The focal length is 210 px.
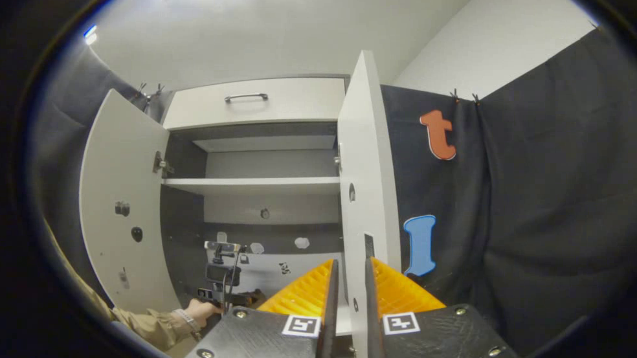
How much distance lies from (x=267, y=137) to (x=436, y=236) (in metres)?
0.744

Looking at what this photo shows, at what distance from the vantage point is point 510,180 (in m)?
0.670

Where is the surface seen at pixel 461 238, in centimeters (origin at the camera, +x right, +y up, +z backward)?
(59.1, -29.6, -69.7)

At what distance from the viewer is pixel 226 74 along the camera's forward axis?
6.244ft

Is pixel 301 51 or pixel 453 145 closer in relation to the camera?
pixel 453 145

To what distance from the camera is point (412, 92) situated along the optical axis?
2.933 ft

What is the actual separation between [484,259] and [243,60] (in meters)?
2.627

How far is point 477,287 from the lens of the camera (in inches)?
27.24

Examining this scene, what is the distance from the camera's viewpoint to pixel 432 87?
1470 millimetres

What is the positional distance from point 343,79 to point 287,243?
62.0cm

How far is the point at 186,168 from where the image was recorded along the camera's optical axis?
576 millimetres

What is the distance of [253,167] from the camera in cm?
73.8

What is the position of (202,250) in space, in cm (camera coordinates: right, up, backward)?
(-43.3, -29.3, -64.0)

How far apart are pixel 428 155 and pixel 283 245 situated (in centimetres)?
70.1

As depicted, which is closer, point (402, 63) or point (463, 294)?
point (463, 294)

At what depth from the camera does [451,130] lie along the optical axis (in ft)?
2.750

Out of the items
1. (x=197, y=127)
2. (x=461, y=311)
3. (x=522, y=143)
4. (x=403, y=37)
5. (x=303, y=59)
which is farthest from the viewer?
(x=303, y=59)

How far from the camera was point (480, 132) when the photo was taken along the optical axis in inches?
33.47

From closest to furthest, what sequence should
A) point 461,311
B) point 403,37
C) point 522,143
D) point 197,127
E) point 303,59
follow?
1. point 461,311
2. point 197,127
3. point 522,143
4. point 403,37
5. point 303,59

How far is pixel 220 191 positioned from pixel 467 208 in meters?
0.954

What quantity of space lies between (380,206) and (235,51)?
84.96 inches

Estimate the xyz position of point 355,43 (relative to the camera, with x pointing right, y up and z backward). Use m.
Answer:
(0.298, 1.492, -1.617)

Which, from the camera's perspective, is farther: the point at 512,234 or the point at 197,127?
the point at 512,234
